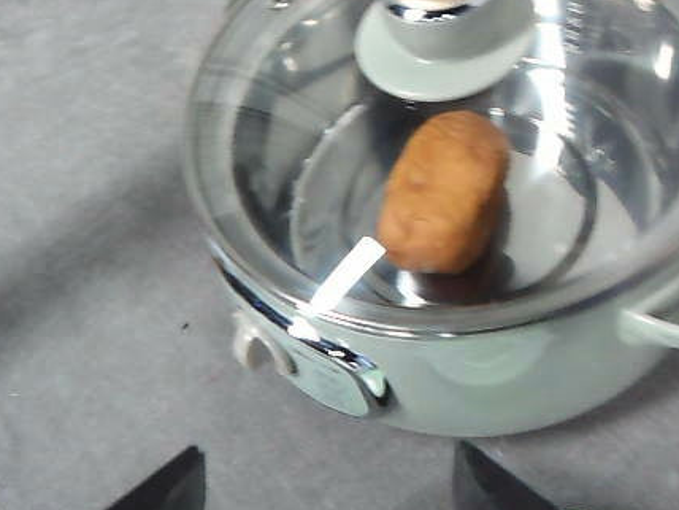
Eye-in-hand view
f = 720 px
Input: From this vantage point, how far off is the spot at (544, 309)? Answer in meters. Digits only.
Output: 0.252
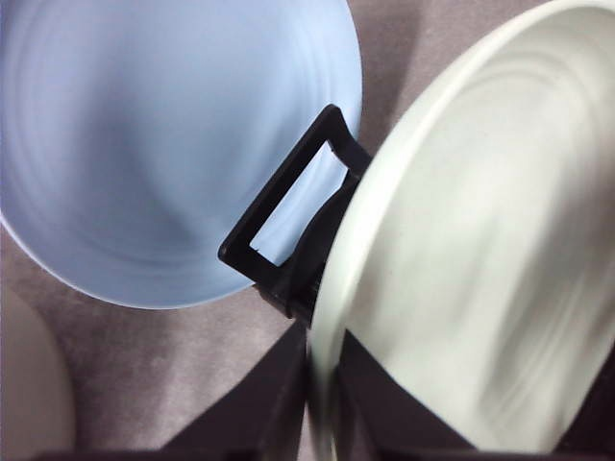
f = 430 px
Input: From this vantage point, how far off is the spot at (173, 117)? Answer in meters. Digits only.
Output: 0.229
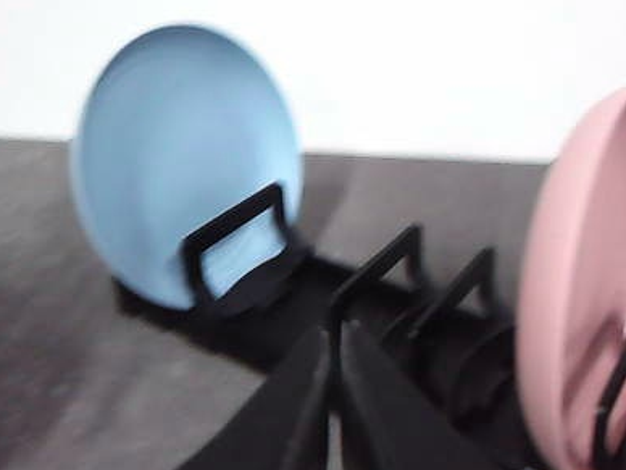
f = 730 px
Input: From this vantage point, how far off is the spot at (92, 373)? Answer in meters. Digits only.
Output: 0.497
